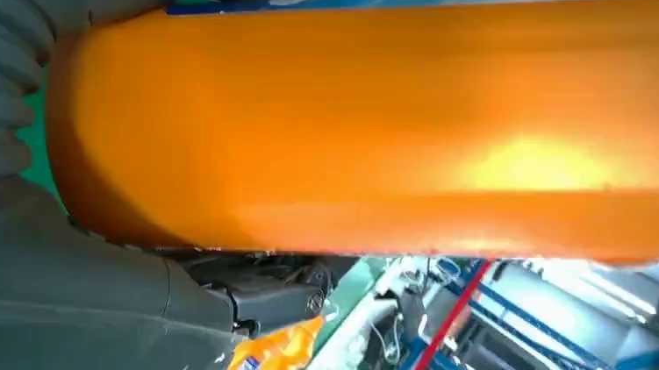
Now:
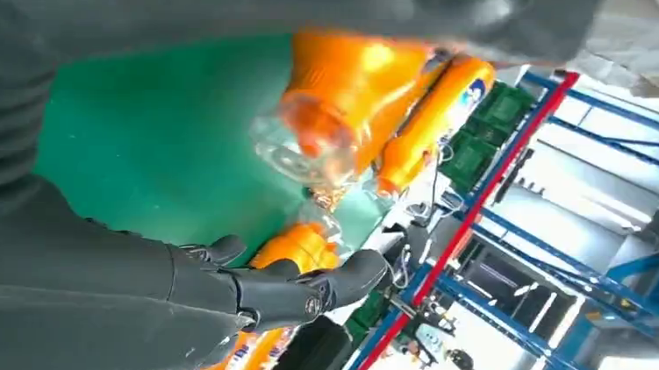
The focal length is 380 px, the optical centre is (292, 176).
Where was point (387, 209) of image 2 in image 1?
[379, 271]
